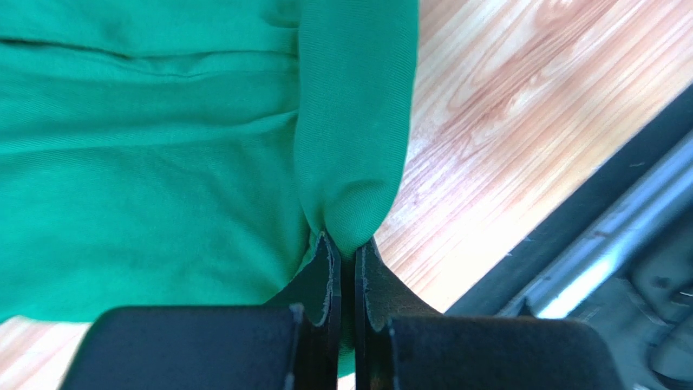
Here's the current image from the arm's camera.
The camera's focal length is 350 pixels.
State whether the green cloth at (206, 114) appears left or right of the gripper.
Left.
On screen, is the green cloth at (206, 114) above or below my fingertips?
Above.
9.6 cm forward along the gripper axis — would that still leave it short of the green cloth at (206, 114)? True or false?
False.
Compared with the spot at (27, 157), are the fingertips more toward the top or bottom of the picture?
Bottom.
